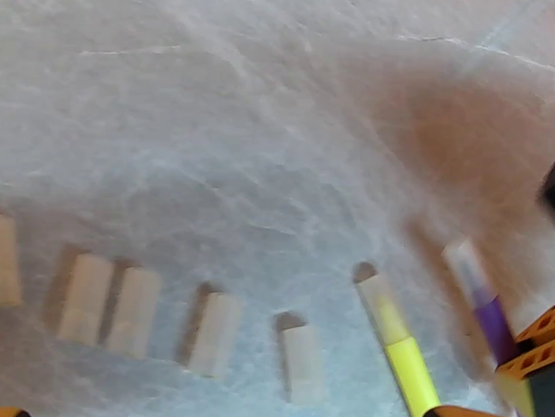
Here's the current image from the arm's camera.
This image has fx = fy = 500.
If the camera turned toward the purple pen near (x=461, y=256) and badly overshot, from which edge of the view would the purple pen near (x=461, y=256) leave, right or left?
(1) left
(2) right
(1)
Moving your eyes downward from the top of the picture, which do you hit first: the purple pen near (x=461, y=256) or the yellow pen near (x=405, y=356)?
(1) the purple pen
(2) the yellow pen
(1)
If a level laser beam moves downward across the image from its top, which of the yellow pen near (x=405, y=356) or the purple pen near (x=461, y=256) does it cross first?
(1) the yellow pen
(2) the purple pen
(2)
